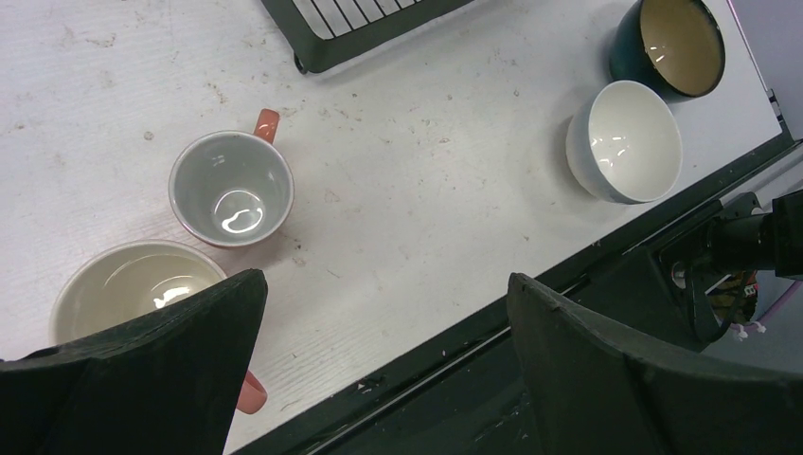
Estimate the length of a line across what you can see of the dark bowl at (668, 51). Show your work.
Real size ≈ 12.4 cm
Opposite edges: (611, 50), (723, 50)
Apparent size = 723 − 611 = 112 px
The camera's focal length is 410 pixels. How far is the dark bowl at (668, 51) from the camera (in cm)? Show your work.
Depth = focal length × real size / apparent size = 410 × 12.4 / 112 = 45.4 cm
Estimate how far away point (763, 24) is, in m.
0.597
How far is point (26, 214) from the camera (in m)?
0.273
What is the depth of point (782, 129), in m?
0.590
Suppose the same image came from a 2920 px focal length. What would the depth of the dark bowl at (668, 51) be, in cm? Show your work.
Depth = focal length × real size / apparent size = 2920 × 12.4 / 112 = 323.3 cm
